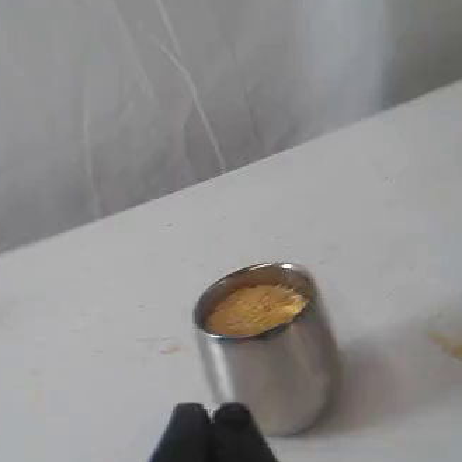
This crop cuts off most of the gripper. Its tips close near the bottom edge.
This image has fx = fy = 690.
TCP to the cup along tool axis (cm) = 19.5
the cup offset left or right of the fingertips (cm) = 3.0 to the right
